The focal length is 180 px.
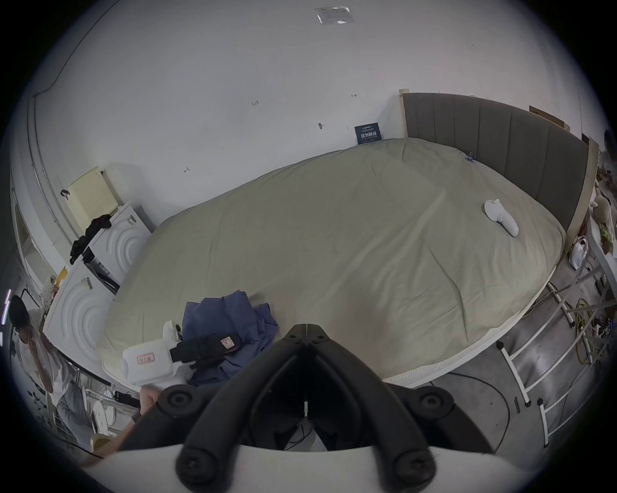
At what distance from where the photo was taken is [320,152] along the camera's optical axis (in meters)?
1.11

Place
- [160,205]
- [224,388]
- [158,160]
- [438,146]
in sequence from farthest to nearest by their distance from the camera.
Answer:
[160,205], [158,160], [438,146], [224,388]

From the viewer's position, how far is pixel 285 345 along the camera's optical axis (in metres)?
0.08

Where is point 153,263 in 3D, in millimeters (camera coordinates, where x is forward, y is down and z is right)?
(706, 82, -784)

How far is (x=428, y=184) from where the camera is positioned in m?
0.50

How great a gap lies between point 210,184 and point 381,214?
3.914ft

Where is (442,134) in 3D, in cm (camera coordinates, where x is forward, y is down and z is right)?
(63.9, -56.4, 67.5)

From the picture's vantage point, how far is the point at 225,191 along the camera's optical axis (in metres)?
1.20

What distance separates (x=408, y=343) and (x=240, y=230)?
1.969ft

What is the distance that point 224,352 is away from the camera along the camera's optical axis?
251 mm

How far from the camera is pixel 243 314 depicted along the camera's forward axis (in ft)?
0.99

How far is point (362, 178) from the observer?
64.9 centimetres

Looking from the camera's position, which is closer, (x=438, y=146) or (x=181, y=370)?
(x=181, y=370)

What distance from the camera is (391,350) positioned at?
9.41 inches

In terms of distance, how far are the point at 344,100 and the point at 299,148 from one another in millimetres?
443

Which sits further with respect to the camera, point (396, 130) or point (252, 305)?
point (396, 130)

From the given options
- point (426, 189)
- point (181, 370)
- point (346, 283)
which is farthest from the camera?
point (426, 189)

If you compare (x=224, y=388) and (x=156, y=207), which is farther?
(x=156, y=207)

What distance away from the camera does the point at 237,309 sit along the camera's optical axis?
0.991 feet

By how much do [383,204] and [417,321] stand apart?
35.1 centimetres

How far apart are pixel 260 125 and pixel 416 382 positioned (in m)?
1.32

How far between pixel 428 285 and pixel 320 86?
1.19 metres

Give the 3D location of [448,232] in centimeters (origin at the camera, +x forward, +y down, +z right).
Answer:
(35.6, -3.5, 33.6)
